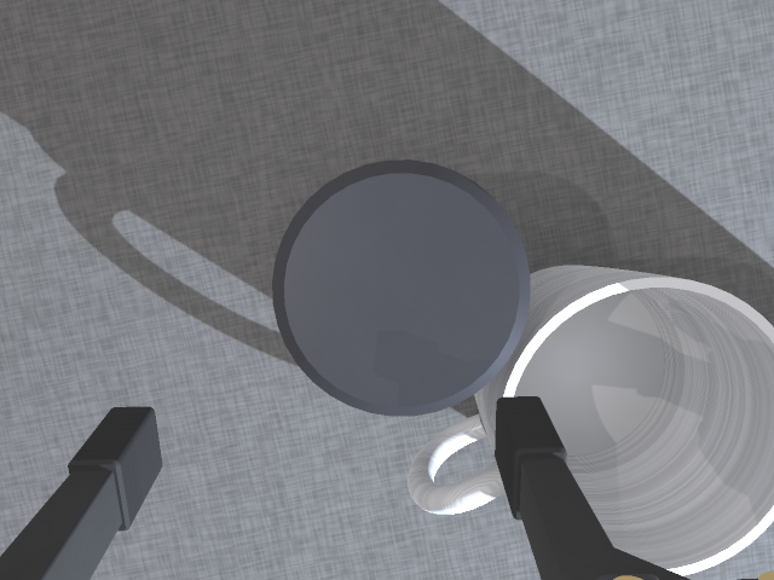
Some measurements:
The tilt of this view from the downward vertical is 6 deg.
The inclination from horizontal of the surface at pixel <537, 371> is 0 deg.
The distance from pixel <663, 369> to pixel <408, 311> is 6.5 inches.
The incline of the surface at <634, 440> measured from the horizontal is 87 deg.
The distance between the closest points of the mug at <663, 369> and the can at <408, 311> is 0.2 inches.
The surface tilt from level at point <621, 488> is 88 deg.
